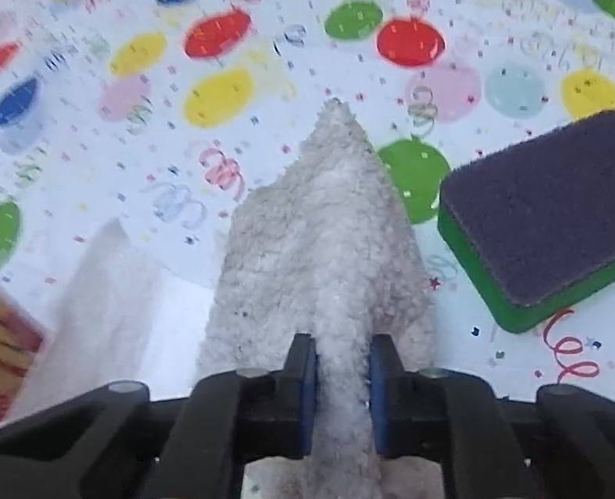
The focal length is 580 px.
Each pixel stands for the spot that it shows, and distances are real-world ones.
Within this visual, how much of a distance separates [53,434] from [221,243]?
0.198 meters

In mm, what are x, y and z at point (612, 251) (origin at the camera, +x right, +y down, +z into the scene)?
(121, 2, 210)

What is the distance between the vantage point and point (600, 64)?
301 mm

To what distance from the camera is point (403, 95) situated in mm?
306

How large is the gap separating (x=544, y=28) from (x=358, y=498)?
313mm

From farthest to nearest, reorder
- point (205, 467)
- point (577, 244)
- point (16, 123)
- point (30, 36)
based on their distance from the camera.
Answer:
point (30, 36), point (16, 123), point (577, 244), point (205, 467)

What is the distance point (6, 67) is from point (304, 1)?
229 mm

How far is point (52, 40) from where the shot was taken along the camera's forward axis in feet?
1.279

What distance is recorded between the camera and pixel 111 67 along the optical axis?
357 mm

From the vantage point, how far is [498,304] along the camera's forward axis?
22.0 cm

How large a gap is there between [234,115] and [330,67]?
6.2 cm

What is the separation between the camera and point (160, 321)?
9.84 inches

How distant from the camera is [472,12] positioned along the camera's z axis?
1.112 ft

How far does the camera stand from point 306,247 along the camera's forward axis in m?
0.147

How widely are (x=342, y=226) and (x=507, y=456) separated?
83mm

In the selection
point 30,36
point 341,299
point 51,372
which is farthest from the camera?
point 30,36

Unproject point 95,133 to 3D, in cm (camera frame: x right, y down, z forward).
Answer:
(-12.6, -6.7, 32.5)

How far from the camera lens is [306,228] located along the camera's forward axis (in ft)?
0.494

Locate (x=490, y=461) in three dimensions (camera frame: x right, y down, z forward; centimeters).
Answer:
(2.3, 2.7, 6.8)

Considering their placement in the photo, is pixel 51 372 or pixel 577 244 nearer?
pixel 51 372

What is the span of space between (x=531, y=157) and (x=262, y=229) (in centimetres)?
13.4

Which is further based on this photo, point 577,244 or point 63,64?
point 63,64

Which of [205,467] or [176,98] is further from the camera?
[176,98]
